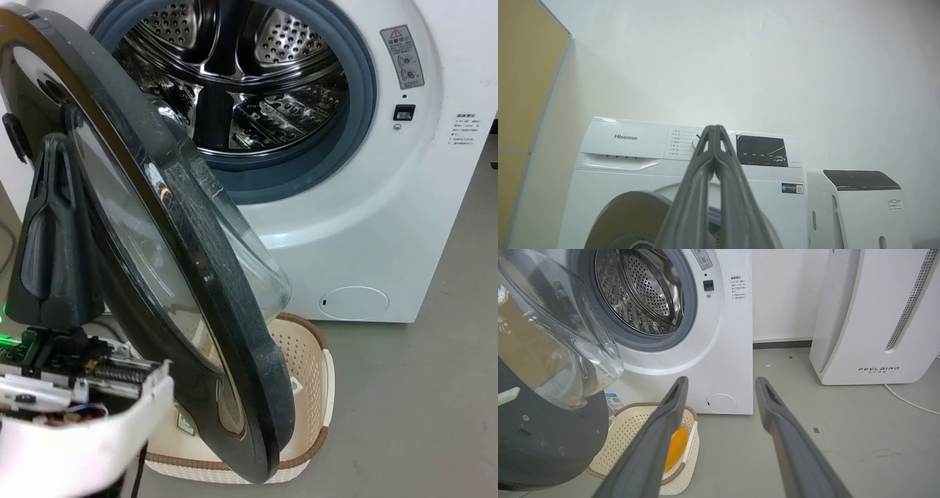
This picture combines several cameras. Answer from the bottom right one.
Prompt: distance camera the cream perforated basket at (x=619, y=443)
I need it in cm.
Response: 56.2

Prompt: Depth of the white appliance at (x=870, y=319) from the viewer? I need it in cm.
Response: 50.8

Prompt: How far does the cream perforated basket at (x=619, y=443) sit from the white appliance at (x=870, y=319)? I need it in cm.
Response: 89.7

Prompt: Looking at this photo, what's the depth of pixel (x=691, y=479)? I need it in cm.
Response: 48.3

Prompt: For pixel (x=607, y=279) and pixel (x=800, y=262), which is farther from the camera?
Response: pixel (x=800, y=262)

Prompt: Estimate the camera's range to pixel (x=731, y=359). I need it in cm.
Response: 48.4

